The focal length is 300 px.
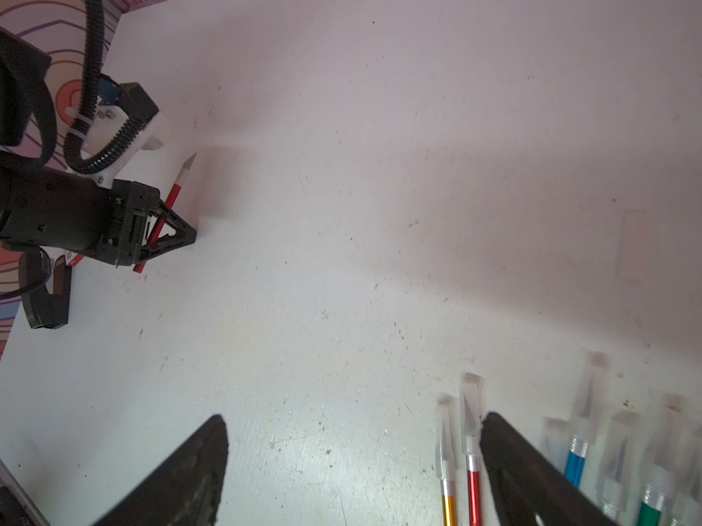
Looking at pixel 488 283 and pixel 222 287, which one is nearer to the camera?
pixel 488 283

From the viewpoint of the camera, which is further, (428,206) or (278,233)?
(278,233)

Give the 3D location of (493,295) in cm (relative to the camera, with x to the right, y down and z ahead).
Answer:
(10.4, 2.2, 21.1)

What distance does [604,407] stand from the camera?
0.174 metres

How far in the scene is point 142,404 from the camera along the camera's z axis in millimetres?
333

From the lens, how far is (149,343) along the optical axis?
0.348 metres

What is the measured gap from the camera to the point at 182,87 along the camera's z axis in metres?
0.424

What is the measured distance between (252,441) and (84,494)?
0.811 feet

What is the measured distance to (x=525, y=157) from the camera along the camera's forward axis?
22.0 cm

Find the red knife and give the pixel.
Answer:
[172,193]

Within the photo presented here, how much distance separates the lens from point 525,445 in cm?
7.9

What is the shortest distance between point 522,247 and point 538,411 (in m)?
0.102

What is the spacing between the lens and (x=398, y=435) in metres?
0.219

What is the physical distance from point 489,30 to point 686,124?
15.7 centimetres

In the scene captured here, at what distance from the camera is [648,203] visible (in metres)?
0.185

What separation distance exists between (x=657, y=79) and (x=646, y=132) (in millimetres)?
36

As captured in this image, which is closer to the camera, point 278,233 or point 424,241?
point 424,241

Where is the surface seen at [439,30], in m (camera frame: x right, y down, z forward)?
(0.083, -0.202, 0.272)
